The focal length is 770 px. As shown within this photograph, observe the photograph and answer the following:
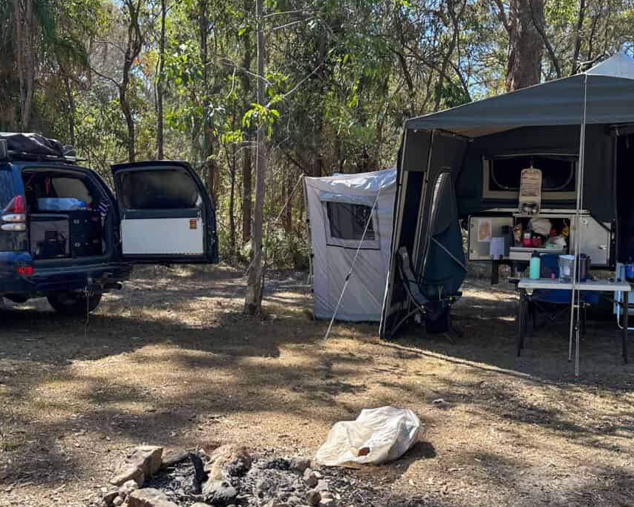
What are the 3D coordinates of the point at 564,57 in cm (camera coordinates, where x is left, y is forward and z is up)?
(-559, 1721, 442)

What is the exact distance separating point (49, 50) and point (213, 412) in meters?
9.99

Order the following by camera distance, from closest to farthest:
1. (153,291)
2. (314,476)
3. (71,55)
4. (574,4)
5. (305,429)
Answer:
(314,476) → (305,429) → (153,291) → (71,55) → (574,4)

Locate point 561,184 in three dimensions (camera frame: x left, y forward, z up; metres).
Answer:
(-2.98, 9.27, 0.85)

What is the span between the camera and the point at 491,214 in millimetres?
9351

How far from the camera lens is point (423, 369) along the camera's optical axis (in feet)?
22.0

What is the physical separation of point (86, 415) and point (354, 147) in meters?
9.62

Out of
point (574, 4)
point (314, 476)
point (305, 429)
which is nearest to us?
point (314, 476)

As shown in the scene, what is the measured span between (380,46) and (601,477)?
5758 millimetres

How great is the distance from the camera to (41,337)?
7.74 m

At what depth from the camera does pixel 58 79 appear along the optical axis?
1381 centimetres

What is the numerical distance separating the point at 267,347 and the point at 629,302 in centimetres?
415

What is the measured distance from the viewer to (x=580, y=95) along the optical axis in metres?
6.58

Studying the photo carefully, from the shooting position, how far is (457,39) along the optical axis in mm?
14741

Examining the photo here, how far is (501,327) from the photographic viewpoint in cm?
881

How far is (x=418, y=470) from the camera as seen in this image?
13.7 feet

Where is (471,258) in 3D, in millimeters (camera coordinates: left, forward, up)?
(-1890, 9321, -64)

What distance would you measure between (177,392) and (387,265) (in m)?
3.35

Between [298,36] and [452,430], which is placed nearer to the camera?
[452,430]

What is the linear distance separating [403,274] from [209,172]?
7884 millimetres

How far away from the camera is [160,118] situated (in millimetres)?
14390

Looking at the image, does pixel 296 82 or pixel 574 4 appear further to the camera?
pixel 574 4

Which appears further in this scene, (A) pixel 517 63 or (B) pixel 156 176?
(A) pixel 517 63
